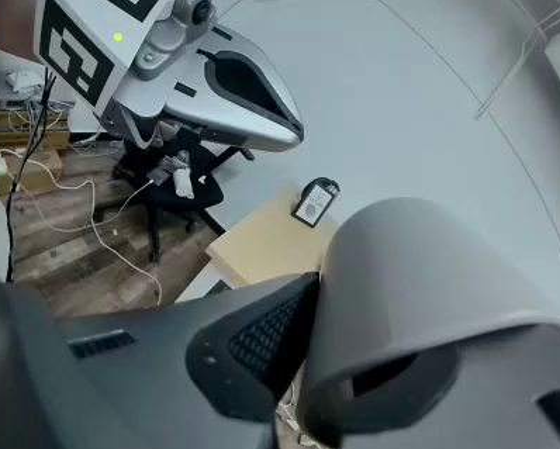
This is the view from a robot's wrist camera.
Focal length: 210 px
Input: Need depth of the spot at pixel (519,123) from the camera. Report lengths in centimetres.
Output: Maybe 87.3 centimetres.
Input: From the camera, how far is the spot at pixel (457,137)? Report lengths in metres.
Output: Somewhere near 1.083 metres.
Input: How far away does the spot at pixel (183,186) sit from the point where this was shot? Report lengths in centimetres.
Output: It's about 111.1 centimetres away.
